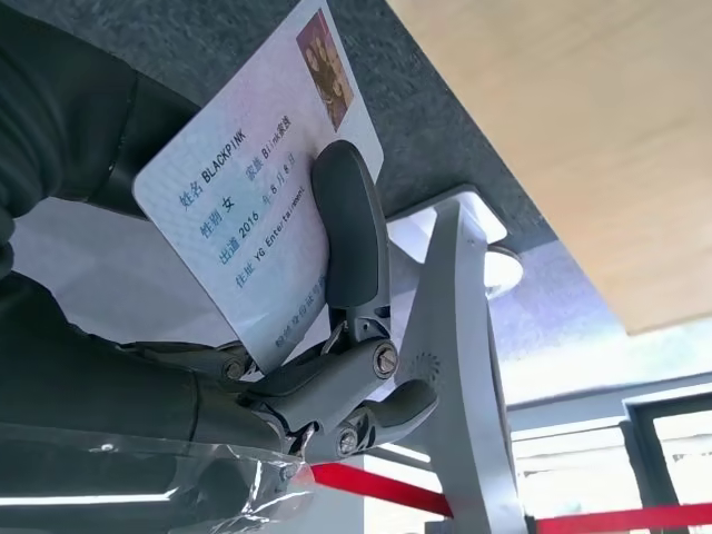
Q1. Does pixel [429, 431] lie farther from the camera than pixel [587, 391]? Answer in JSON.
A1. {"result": false}

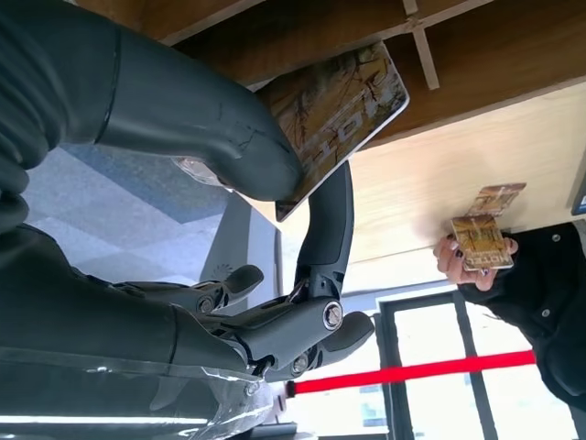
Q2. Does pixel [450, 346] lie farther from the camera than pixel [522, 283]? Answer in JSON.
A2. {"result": true}

